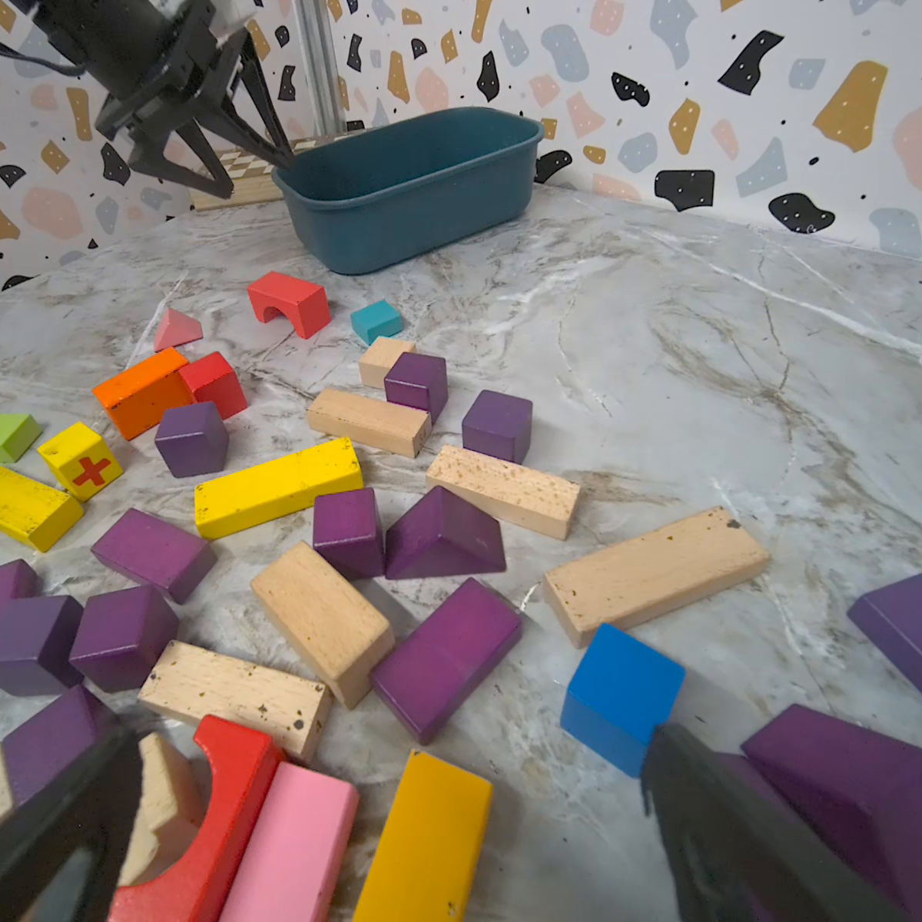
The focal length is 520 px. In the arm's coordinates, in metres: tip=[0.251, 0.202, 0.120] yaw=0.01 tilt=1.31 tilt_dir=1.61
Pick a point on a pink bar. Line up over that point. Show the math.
Pink bar: pixel (299, 837)
Where the gripper would land: (436, 881)
Error right in the image ~ -0.043 m
Error up in the image ~ 0.011 m
Image right, in the arm's axes = (cos(yaw), sin(yaw)) = (cos(0.01), sin(0.01)) = (1.000, 0.010)
Image up, in the arm's axes = (-sin(yaw), cos(yaw)) = (-0.010, 1.000)
Move = error right * image right + error up * image up = -0.043 * (1.000, 0.010) + 0.011 * (-0.010, 1.000) = (-0.043, 0.011) m
Goal = tip + move = (0.251, 0.202) + (-0.043, 0.011) = (0.208, 0.213) m
Distance to move = sqrt((-0.043)**2 + 0.011**2) = 0.044 m
Lined up before the move (within 0.02 m)? 0.044 >= 0.02, so no
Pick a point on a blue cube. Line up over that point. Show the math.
Blue cube: pixel (622, 694)
Where the gripper would land: (436, 881)
Error right in the image ~ 0.065 m
Error up in the image ~ 0.042 m
Image right, in the arm's axes = (cos(yaw), sin(yaw)) = (cos(0.01), sin(0.01)) = (1.000, 0.010)
Image up, in the arm's axes = (-sin(yaw), cos(yaw)) = (-0.010, 1.000)
Move = error right * image right + error up * image up = 0.065 * (1.000, 0.010) + 0.042 * (-0.010, 1.000) = (0.065, 0.043) m
Goal = tip + move = (0.251, 0.202) + (0.065, 0.043) = (0.316, 0.245) m
Distance to move = sqrt(0.065**2 + 0.043**2) = 0.078 m
Lined up before the move (within 0.02 m)? 0.078 >= 0.02, so no
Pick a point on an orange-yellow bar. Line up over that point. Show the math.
Orange-yellow bar: pixel (426, 837)
Where the gripper would land: (436, 881)
Error right in the image ~ -0.003 m
Error up in the image ~ 0.011 m
Image right, in the arm's axes = (cos(yaw), sin(yaw)) = (cos(0.01), sin(0.01)) = (1.000, 0.010)
Image up, in the arm's axes = (-sin(yaw), cos(yaw)) = (-0.010, 1.000)
Move = error right * image right + error up * image up = -0.003 * (1.000, 0.010) + 0.011 * (-0.010, 1.000) = (-0.003, 0.011) m
Goal = tip + move = (0.251, 0.202) + (-0.003, 0.011) = (0.248, 0.213) m
Distance to move = sqrt((-0.003)**2 + 0.011**2) = 0.011 m
Lined up before the move (within 0.02 m)? 0.011 < 0.02, so yes
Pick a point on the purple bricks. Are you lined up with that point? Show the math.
Purple bricks: pixel (156, 551)
Where the gripper would land: (436, 881)
Error right in the image ~ -0.135 m
Error up in the image ~ 0.128 m
Image right, in the arm's axes = (cos(yaw), sin(yaw)) = (cos(0.01), sin(0.01)) = (1.000, 0.010)
Image up, in the arm's axes = (-sin(yaw), cos(yaw)) = (-0.010, 1.000)
Move = error right * image right + error up * image up = -0.135 * (1.000, 0.010) + 0.128 * (-0.010, 1.000) = (-0.136, 0.127) m
Goal = tip + move = (0.251, 0.202) + (-0.136, 0.127) = (0.115, 0.329) m
Distance to move = sqrt((-0.136)**2 + 0.127**2) = 0.186 m
Lined up (within 0.02 m)? 0.186 >= 0.02, so no
